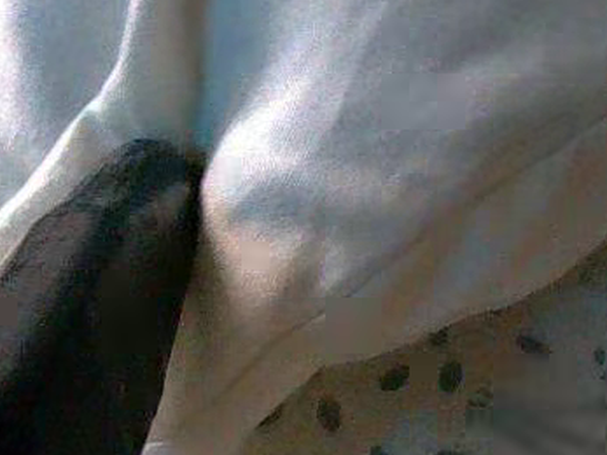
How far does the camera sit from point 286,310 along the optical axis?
0.095 m

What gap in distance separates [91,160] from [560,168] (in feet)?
0.213

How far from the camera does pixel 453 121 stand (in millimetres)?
83

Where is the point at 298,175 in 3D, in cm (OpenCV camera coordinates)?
(-0.1, -0.6, 8.8)

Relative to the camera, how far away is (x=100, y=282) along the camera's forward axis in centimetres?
7.1

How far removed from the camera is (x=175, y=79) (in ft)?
0.315

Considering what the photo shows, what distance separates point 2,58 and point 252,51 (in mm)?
43

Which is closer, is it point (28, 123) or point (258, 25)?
point (258, 25)

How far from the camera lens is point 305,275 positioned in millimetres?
92

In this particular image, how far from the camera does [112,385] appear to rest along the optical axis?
2.98 inches

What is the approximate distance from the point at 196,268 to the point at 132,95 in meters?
0.025

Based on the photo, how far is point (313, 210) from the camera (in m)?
0.088

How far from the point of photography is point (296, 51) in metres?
0.087

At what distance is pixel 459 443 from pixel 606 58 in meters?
0.090

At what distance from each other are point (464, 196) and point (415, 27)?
0.071ft

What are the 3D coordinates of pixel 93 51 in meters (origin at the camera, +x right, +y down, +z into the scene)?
(-0.029, -0.025, 0.102)

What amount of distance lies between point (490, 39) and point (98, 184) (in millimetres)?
49

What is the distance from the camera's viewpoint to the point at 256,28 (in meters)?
0.090

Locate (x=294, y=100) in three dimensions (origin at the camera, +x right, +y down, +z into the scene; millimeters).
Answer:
(-1, -15, 87)

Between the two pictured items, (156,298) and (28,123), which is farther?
(28,123)
